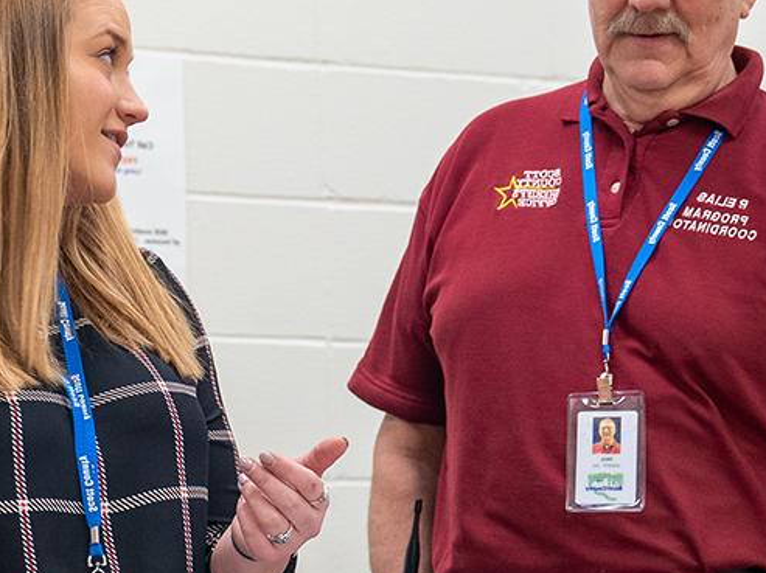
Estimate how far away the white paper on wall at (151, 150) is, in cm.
309.6
